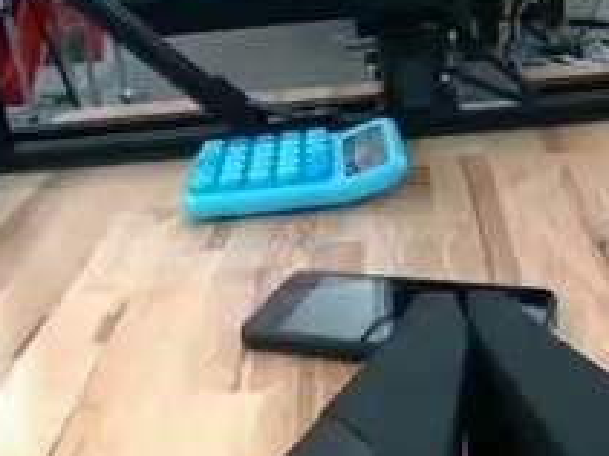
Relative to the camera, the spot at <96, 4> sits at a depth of 0.76 m.
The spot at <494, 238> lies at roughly 0.58 m from the camera.
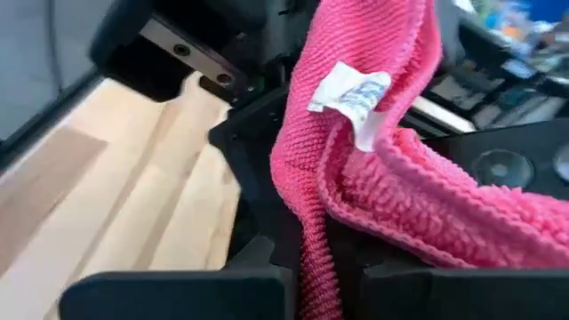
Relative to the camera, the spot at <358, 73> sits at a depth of 0.09 m.
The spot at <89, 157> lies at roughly 0.28 m from the camera.
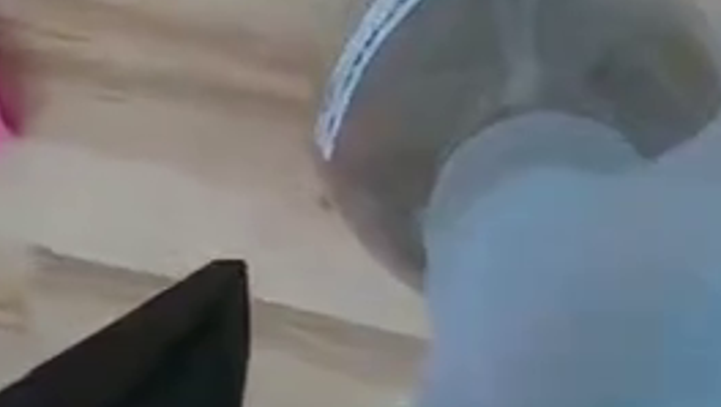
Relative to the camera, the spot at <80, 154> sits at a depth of 0.34 m.
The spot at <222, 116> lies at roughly 0.33 m from the camera.
